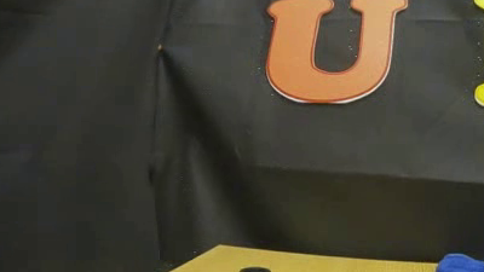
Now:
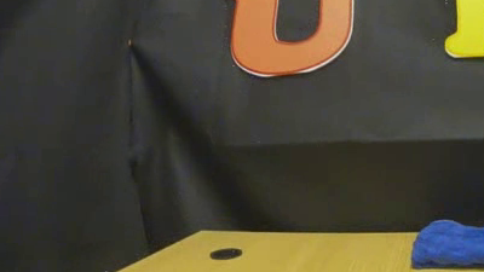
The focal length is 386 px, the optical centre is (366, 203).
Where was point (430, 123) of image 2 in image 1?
[453, 164]
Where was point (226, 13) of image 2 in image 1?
[264, 32]
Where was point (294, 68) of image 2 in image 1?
[330, 97]
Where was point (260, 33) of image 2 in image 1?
[298, 57]
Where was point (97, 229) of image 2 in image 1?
[109, 233]
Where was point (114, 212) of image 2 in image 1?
[127, 218]
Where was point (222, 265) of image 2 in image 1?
out of view
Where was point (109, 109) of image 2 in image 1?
[133, 113]
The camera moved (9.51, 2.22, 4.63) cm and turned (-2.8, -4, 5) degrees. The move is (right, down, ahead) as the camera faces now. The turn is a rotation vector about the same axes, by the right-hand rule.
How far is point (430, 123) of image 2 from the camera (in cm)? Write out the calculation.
Match in image 1: (453, 164)
Lens distortion: too large to triangulate
Depth ≈ 65.2 cm
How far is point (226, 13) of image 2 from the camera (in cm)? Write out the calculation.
Match in image 1: (264, 32)
Lens distortion: too large to triangulate
Depth ≈ 74.9 cm
